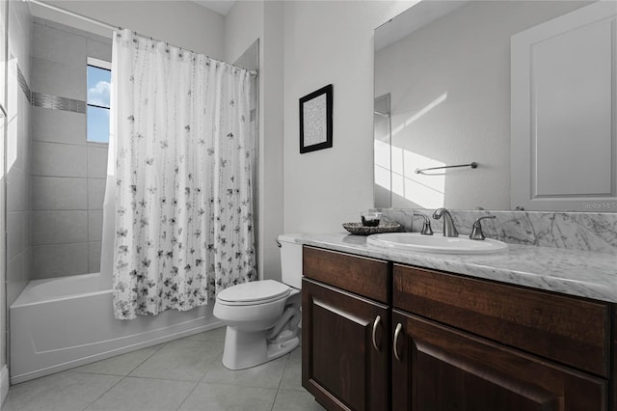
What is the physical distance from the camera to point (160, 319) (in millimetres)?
2141

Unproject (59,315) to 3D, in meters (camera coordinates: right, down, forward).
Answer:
(-1.48, 0.65, 1.76)

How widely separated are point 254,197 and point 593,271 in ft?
7.28

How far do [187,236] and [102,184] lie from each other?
1.07 m

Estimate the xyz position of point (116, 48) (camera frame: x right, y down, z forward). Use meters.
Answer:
(-1.26, -1.03, 1.94)

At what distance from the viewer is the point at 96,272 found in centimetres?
251

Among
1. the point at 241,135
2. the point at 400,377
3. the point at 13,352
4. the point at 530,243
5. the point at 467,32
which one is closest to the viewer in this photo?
the point at 400,377

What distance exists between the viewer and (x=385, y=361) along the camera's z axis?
38.7 inches

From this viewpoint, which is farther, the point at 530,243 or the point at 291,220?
the point at 291,220

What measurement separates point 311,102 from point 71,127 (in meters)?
2.00

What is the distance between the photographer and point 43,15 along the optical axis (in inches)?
91.3

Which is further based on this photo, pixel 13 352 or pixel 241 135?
pixel 241 135

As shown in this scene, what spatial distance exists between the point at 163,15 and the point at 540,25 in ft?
9.79

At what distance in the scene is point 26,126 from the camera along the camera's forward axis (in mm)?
2090

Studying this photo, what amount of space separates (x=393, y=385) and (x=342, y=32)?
1950 millimetres

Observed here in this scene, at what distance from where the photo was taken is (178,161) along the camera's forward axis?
2152mm

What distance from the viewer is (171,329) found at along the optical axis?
2.18m

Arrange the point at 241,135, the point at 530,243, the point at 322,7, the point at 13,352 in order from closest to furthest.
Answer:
the point at 530,243 → the point at 13,352 → the point at 322,7 → the point at 241,135

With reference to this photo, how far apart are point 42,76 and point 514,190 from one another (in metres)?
3.26

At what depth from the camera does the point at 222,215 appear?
2.34m

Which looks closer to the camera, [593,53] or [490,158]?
[593,53]

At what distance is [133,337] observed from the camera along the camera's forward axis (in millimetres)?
2020

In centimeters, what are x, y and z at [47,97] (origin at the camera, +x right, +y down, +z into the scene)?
(-206, -85, 234)
